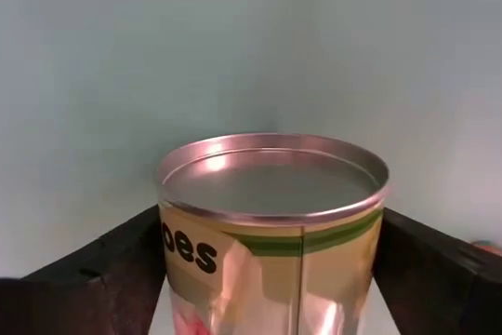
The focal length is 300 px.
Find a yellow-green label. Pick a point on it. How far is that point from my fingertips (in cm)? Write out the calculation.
Where the fingertips would meet: pixel (275, 216), depth ≈ 10.9 cm
Yellow-green label: pixel (270, 236), depth ≈ 6.6 cm
Ahead = object depth - fingertip depth = 6.6 - 10.9 = -4.3 cm
Right of the fingertips ≈ -0.5 cm
Down from the fingertips ≈ -0.3 cm
Distance = sqrt(ahead^2 + right^2 + down^2) = sqrt((-4.3)^2 + (-0.5)^2 + (-0.3)^2) = 4.3 cm
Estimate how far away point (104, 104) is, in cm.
11.5
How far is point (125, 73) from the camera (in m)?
0.114
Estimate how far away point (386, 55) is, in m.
0.134
